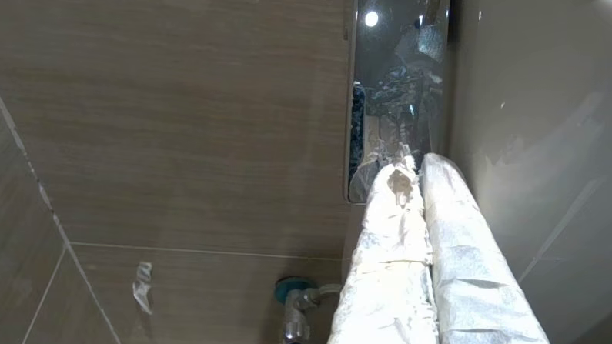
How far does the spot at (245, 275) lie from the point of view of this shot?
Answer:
Its depth is about 586 millimetres.
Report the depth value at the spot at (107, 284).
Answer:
609 millimetres, roughly.
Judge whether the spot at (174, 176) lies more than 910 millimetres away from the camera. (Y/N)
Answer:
N
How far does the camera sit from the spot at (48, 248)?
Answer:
Roughly 513 millimetres.
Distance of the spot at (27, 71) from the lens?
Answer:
It's about 395 millimetres away.
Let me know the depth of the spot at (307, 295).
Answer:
Depth: 590 millimetres.
